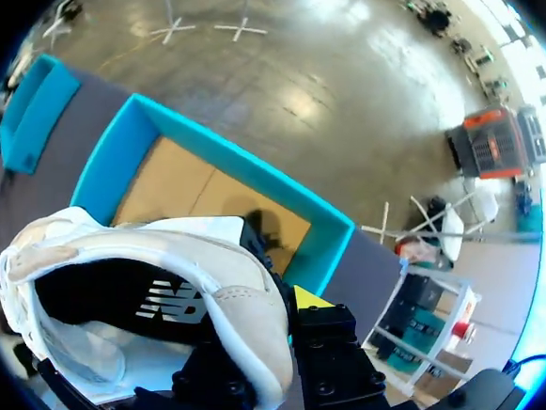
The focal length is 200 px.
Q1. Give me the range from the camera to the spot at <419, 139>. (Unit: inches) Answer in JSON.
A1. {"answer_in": 61.4}

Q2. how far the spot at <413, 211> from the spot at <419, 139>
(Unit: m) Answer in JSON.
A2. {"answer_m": 0.794}

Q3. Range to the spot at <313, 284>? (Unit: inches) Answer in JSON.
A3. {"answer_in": 10.1}

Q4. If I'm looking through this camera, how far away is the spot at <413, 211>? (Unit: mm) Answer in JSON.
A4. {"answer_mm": 1450}

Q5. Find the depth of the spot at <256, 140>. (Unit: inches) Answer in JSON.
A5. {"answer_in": 46.5}

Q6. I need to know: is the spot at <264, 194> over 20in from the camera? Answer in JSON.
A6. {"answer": false}

